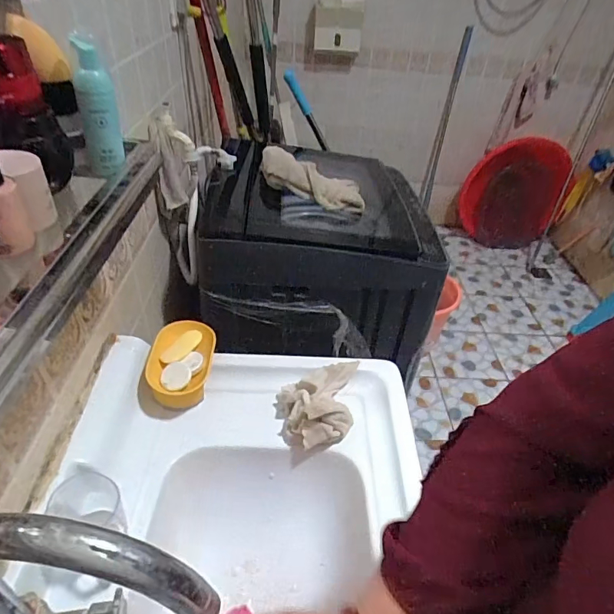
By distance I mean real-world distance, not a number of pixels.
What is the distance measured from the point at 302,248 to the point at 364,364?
26.3 centimetres

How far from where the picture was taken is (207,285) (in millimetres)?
899

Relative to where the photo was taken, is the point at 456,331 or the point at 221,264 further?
the point at 456,331

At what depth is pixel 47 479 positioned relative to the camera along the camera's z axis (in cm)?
52.0

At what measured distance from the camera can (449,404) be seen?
68.44 inches

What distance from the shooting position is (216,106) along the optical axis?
1385 millimetres

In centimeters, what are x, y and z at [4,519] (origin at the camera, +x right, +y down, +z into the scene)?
(-16.6, 11.7, 23.7)

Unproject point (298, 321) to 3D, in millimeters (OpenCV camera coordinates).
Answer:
(-18, 33, 952)

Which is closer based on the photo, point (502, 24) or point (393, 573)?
point (393, 573)

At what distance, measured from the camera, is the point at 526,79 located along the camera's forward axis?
2255 mm

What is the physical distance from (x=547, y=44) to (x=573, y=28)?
16.3 centimetres

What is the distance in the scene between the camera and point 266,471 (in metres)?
0.649

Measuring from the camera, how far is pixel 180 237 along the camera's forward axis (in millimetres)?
1051

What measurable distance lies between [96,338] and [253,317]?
351mm

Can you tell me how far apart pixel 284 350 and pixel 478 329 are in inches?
59.76

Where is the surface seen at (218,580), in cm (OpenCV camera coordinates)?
(-12.3, 37.9, 59.9)

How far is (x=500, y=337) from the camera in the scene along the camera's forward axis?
2089 mm

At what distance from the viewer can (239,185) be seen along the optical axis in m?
1.148

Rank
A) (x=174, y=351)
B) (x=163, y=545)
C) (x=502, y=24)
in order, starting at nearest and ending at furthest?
(x=163, y=545), (x=174, y=351), (x=502, y=24)

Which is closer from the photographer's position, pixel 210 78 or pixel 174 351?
pixel 174 351

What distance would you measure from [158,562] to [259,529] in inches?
17.00

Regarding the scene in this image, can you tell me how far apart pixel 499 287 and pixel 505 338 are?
1.391ft

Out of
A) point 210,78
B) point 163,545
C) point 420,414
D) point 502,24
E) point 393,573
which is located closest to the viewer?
point 393,573
